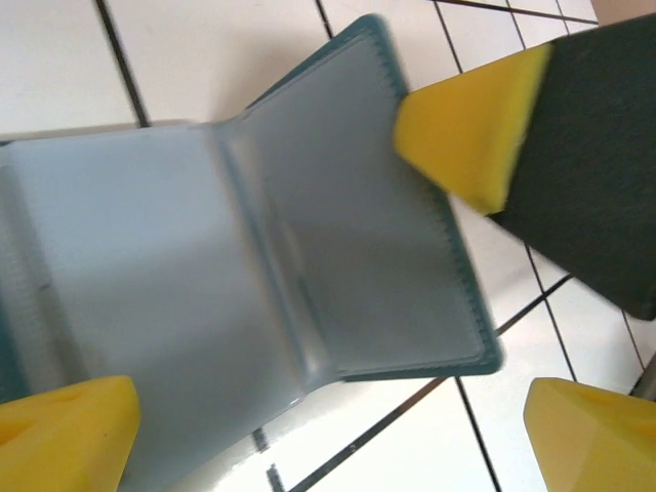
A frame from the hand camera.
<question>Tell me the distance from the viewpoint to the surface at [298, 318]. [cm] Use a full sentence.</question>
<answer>Measured from the camera, the surface at [298, 318] is 14.5 cm away.</answer>
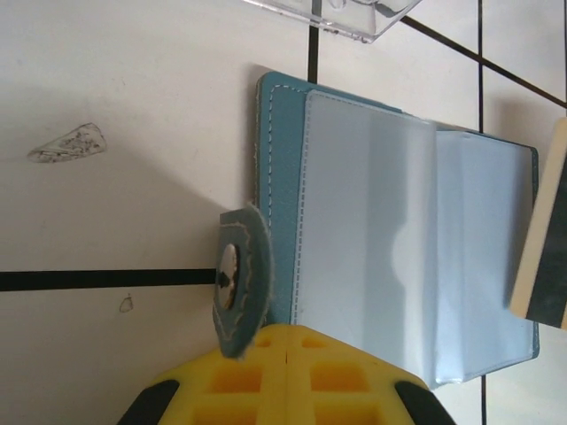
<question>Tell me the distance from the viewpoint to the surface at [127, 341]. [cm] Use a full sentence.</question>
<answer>Measured from the camera, the surface at [127, 341] is 8.1 cm away.</answer>
